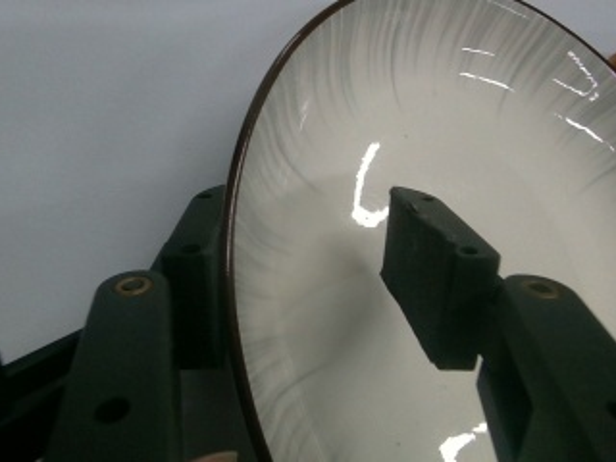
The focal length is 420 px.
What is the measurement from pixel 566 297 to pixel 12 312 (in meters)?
0.110

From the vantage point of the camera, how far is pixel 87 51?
109 mm

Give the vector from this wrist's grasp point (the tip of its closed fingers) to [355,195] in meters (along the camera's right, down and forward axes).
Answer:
(0.015, -0.006, 0.014)

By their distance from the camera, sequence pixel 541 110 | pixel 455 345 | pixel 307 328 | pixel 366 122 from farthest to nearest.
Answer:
pixel 541 110
pixel 366 122
pixel 307 328
pixel 455 345

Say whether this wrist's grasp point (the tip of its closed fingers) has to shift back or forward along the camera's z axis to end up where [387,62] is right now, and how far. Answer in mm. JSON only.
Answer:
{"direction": "forward", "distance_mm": 21}

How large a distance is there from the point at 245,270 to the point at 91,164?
51 millimetres

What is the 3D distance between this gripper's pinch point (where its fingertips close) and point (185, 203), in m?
0.032

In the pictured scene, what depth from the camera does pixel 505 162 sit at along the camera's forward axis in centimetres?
15.4

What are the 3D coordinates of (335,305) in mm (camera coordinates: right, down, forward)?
(7, 20, 112)

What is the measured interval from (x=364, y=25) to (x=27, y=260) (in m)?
0.104

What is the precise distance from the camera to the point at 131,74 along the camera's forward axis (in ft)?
0.369

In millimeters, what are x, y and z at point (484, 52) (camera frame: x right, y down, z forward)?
(60, -61, 146)

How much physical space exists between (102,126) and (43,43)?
0.027 meters

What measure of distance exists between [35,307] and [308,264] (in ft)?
0.212

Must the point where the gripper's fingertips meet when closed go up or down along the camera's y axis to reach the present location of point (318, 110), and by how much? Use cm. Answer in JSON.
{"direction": "up", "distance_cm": 2.8}

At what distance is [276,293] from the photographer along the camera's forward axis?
9.9 cm

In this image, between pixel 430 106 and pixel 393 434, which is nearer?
pixel 393 434

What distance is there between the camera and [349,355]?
11.1 cm

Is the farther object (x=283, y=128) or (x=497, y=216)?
(x=497, y=216)

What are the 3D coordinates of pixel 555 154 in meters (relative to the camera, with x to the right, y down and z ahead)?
(0.092, -0.028, 0.161)

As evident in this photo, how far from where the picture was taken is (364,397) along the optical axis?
11.1cm

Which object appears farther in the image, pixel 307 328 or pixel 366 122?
pixel 366 122

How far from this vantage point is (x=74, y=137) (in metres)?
0.102

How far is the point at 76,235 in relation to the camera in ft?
0.318

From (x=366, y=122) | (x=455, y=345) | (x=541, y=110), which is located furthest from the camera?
(x=541, y=110)

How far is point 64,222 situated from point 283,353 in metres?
0.061

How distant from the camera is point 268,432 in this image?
0.281ft
